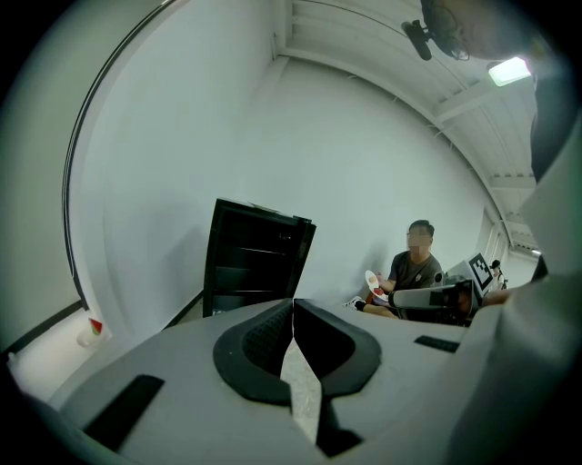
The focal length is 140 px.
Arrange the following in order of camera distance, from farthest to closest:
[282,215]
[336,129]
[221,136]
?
[336,129], [221,136], [282,215]

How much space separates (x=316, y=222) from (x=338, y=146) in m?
0.757

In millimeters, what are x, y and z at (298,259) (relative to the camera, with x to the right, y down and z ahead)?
(31, 121, 608)

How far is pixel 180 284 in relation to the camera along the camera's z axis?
859mm

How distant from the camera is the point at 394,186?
120.6 centimetres

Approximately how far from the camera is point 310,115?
42.56 inches

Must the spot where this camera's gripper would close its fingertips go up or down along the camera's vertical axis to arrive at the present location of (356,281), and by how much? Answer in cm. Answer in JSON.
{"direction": "down", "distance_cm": 47.6}

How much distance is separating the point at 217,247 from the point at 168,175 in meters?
0.513

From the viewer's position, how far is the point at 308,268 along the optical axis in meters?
1.283

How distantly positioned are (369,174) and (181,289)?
1.955 m

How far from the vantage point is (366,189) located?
3.942 ft

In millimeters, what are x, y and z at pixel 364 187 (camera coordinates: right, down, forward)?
(696, -434, 1199)

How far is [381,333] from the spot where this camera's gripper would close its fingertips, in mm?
68

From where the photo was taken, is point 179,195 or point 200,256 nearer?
point 179,195

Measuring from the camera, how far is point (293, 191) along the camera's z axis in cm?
118.6

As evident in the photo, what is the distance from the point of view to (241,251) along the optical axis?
572mm

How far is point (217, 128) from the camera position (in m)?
0.779

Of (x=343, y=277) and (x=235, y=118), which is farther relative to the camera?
(x=343, y=277)

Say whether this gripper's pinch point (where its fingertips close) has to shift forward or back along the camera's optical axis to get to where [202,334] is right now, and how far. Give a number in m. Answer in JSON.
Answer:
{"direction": "back", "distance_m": 0.054}

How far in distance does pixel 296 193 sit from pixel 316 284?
0.905 meters

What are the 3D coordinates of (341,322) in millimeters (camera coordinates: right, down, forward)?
(30, 54, 71)

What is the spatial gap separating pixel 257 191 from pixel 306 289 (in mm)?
1051

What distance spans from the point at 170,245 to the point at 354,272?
62.08 inches

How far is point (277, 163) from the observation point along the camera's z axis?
114.0cm

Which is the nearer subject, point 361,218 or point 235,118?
point 235,118

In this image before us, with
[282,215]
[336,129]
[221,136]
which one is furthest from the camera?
[336,129]

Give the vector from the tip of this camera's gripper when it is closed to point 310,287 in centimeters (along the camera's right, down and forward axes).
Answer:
(18.0, 50.1, 120.5)
